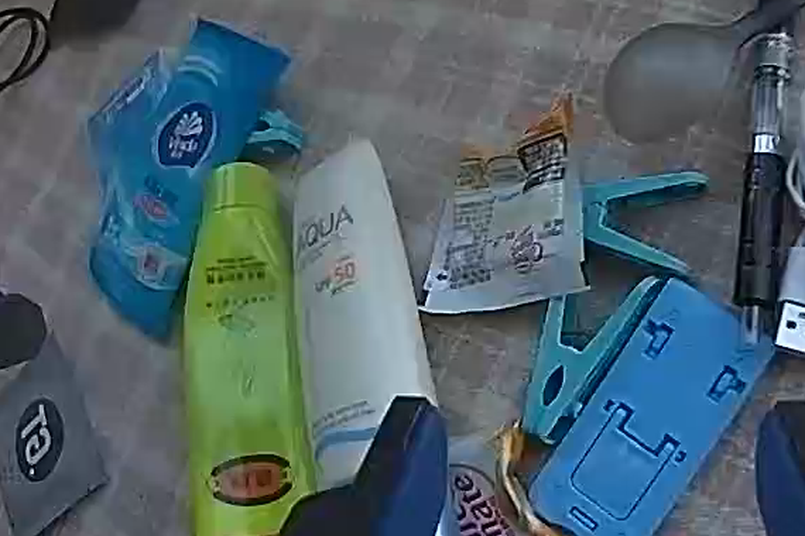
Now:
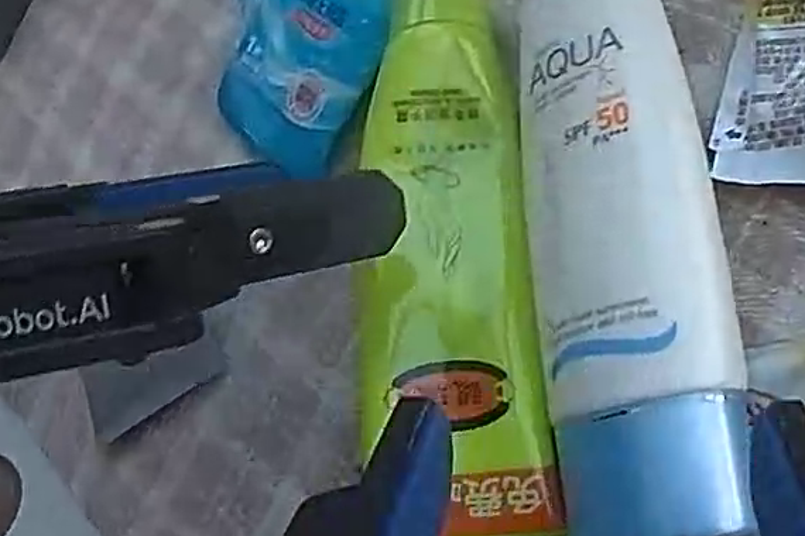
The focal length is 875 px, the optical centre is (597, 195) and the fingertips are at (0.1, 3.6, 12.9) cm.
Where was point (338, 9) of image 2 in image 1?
[170, 194]
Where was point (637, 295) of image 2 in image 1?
[361, 399]
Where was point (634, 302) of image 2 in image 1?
[359, 404]
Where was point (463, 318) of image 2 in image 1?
[258, 424]
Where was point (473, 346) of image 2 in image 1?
[265, 444]
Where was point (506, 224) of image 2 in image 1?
[288, 355]
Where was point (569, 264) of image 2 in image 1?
[319, 381]
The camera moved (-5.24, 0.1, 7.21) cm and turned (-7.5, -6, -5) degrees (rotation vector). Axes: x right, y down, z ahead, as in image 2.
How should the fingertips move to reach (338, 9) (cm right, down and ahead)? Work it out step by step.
In image 1: (170, 194)
Lens distortion: too large to triangulate
Depth by eye ≈ 25.7 cm
Right of the camera ≈ -8.0 cm
Down from the camera ≈ -5.8 cm
Offset = (right, down, depth) - fingertips = (-8.0, -5.8, 25.7) - (0.1, 3.6, 12.9) = (-8.1, -9.4, 12.8) cm
Between the fingers? no
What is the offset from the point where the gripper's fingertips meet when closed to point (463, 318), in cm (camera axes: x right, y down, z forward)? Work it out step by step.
In image 1: (258, 424)
Lens distortion: too large to triangulate
Depth by eye ≈ 19.3 cm
Right of the camera = (x - centre x) × depth / focal length = (463 - 597) × 19.3 / 875 = -3.0 cm
Down from the camera = (y - centre y) × depth / focal length = (318 - 195) × 19.3 / 875 = 2.7 cm
Offset = (right, down, depth) - fingertips = (-3.0, 2.7, 19.3) - (0.1, 3.6, 12.9) = (-3.1, -0.9, 6.4) cm
Between the fingers? no
